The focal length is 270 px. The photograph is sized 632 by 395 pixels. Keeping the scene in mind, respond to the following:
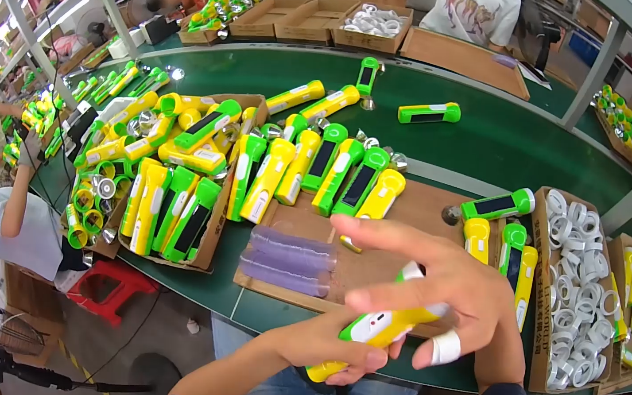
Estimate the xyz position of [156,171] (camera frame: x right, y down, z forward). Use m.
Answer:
(-0.288, -0.052, 0.434)

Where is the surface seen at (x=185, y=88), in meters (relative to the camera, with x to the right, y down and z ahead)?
(-0.645, -0.552, 1.177)

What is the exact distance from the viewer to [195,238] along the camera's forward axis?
455 millimetres

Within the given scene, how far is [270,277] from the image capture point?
0.43m

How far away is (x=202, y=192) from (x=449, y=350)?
43.6cm

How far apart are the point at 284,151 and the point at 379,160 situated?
18.4 centimetres

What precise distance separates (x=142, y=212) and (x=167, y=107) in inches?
9.00

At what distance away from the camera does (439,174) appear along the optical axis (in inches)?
20.99

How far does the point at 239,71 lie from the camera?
1.54 m

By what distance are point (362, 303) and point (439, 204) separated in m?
0.43

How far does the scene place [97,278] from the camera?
1126 millimetres

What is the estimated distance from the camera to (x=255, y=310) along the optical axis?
0.49 metres

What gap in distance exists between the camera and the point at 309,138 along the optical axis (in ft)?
1.85

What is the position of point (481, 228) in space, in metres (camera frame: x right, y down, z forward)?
(0.308, 0.052, 0.439)

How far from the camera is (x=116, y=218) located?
475mm

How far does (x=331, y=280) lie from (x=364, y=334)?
24.8cm

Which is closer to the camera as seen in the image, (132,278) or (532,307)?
(532,307)

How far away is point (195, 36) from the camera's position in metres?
0.94

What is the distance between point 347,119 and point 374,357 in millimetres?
596
